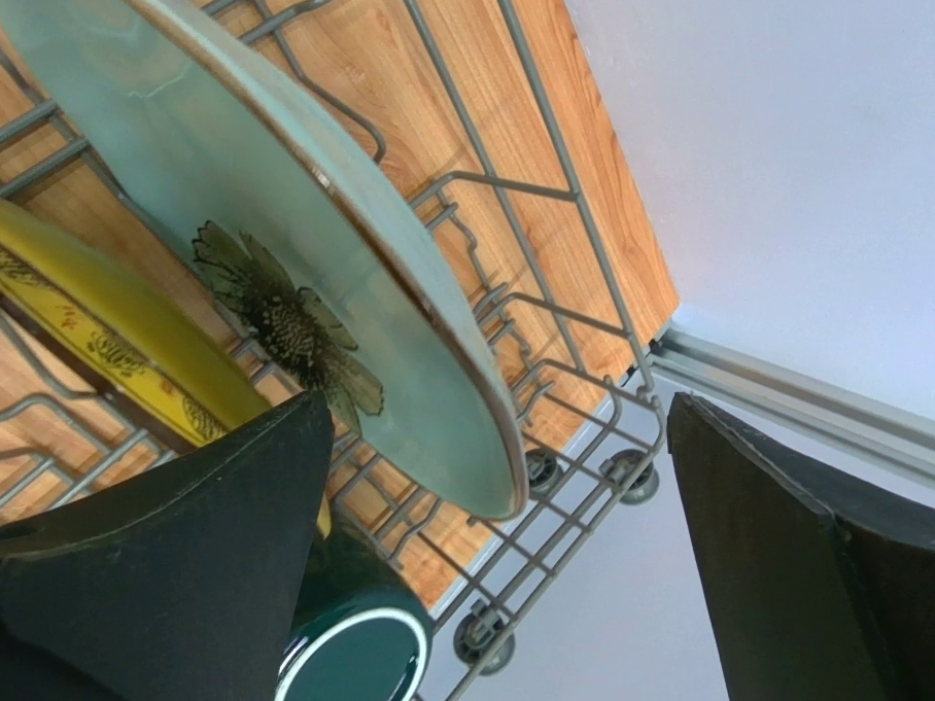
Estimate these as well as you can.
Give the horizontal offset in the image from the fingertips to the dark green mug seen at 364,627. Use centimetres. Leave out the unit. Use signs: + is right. -5.4
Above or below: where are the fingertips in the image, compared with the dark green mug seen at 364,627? above
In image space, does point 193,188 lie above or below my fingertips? above
